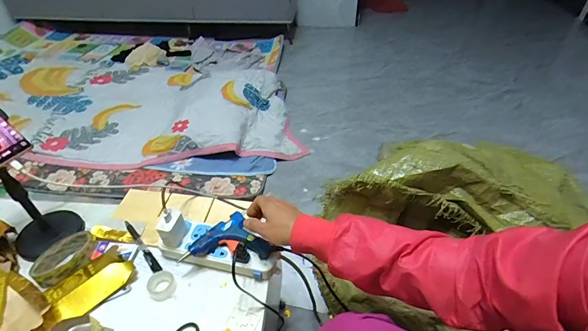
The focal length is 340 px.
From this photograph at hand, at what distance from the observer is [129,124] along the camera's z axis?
1.361 metres

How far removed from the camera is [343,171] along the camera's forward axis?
1304mm

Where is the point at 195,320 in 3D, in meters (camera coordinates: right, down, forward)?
(-0.151, 0.238, 0.518)

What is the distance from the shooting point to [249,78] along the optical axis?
1456 millimetres

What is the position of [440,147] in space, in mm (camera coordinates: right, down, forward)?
(274, -33, 633)

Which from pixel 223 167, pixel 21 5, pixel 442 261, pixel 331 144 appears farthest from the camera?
pixel 21 5

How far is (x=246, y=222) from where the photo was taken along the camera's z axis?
54.2 cm

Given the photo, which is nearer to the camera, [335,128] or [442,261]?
[442,261]

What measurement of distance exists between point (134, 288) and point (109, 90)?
1321 mm

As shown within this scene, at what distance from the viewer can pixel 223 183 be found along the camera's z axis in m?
1.184

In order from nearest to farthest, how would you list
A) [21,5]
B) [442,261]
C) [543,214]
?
[442,261], [543,214], [21,5]

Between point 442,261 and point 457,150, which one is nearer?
point 442,261

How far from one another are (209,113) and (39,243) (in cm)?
77.9

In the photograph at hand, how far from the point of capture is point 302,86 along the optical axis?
177.9cm

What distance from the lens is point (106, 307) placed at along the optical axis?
0.534m

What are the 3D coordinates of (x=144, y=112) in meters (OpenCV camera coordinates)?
(-0.621, -0.220, 1.402)

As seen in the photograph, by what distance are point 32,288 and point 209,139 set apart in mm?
783

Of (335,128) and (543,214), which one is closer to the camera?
(543,214)

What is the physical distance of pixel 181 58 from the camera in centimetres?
188.2

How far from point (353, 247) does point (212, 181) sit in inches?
33.10

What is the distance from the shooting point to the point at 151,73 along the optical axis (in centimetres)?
171.0

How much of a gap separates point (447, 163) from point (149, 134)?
1.098m

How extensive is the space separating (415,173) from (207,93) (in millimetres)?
981
